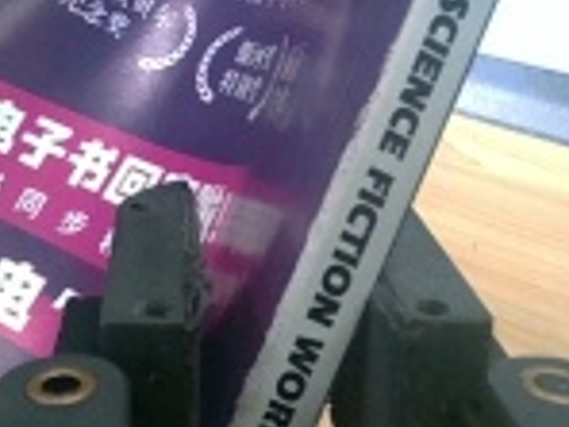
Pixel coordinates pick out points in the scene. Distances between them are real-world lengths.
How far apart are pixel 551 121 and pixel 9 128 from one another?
5.683 feet

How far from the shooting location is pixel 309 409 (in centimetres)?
7.5

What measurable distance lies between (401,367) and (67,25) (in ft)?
0.34

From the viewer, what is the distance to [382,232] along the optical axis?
0.225ft

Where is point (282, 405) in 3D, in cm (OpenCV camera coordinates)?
(0.0, 1.7, 7.5)

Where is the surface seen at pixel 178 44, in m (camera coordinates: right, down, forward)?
(-0.019, -0.031, 0.150)

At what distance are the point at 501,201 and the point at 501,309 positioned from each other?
8.5 centimetres

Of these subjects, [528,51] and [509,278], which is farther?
[528,51]

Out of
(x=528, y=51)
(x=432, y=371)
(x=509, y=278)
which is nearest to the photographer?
(x=432, y=371)

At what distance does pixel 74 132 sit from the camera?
153mm

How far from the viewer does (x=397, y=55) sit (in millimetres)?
64

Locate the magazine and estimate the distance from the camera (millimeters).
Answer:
(371, 194), 68 millimeters

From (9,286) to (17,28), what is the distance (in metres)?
0.05

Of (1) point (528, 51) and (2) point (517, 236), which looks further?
(1) point (528, 51)

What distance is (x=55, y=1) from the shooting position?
148 millimetres

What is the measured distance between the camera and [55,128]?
0.15 m

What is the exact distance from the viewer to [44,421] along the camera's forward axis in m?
0.06

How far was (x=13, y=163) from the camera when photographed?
0.499 feet
